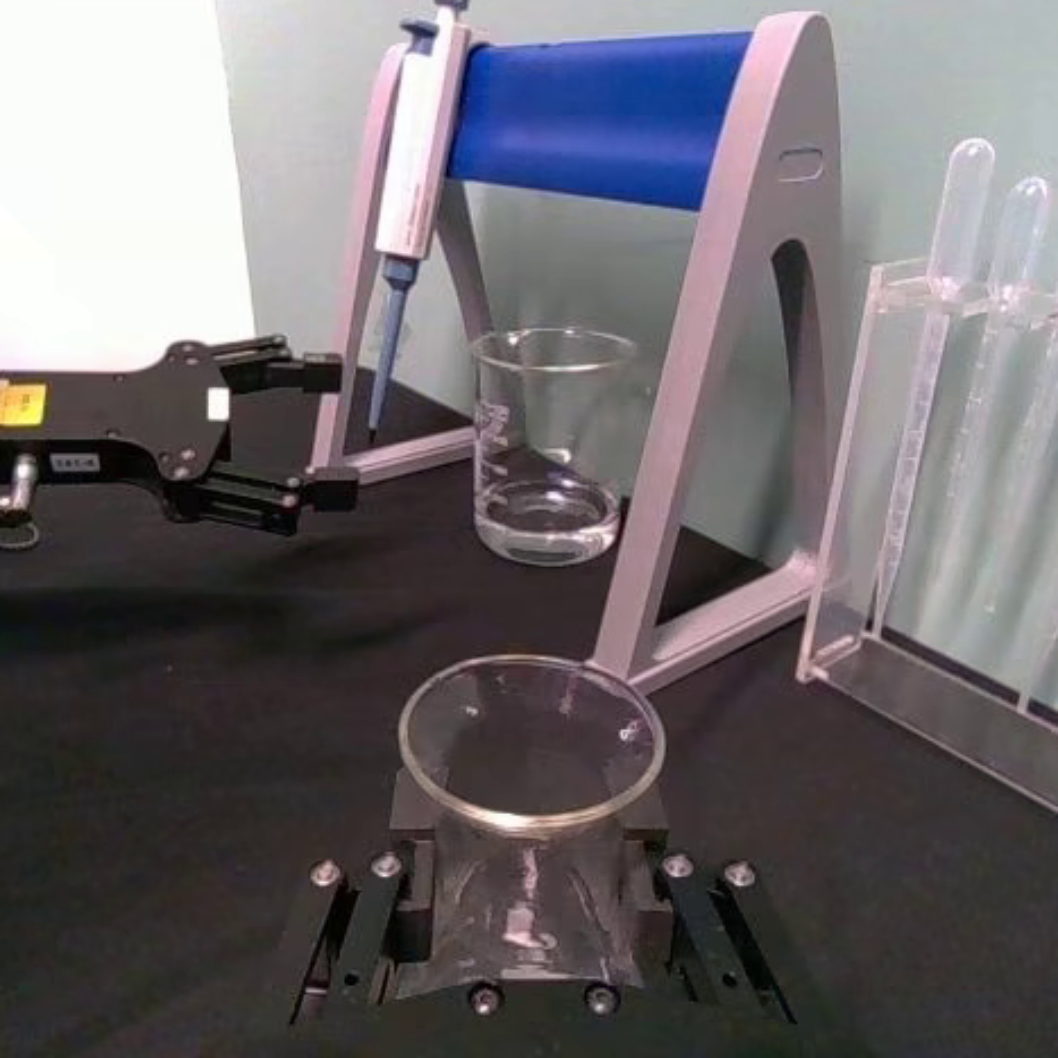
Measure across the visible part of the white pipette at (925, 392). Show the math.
True span ≈ 21.1 cm
Endpoints: (878, 631), (976, 138)
Span in the image = √((976 − 878)² + (631 − 138)²) = 503 px
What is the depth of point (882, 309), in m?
0.342
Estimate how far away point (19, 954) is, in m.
0.277
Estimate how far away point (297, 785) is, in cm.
34.7
